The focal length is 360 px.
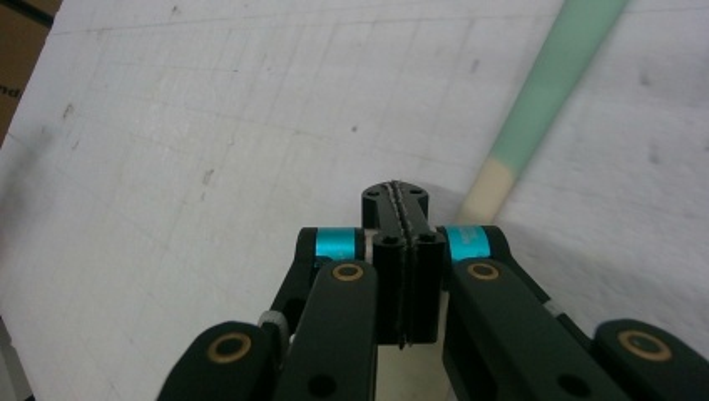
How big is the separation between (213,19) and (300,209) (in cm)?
14.5

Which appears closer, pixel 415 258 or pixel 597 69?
pixel 415 258

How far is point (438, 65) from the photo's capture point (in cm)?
11.6

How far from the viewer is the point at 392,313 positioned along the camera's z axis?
0.07 meters

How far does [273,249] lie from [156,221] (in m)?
0.09

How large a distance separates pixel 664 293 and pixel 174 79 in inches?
9.49

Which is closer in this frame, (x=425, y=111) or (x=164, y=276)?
(x=425, y=111)

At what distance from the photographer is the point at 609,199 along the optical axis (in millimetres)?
82

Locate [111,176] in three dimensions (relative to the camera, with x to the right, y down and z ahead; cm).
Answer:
(-15.8, -1.5, 23.4)

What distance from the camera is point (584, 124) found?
0.09 meters

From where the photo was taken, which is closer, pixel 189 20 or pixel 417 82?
pixel 417 82

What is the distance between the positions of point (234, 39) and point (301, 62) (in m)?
0.06

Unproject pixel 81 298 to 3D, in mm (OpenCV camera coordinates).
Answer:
(-164, 59, 216)

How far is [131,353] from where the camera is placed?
173 millimetres

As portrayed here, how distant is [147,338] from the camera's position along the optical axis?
0.17 m

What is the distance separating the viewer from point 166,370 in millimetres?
155

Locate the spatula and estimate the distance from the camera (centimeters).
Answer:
(545,87), 9.6 centimeters

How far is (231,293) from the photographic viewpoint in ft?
0.47
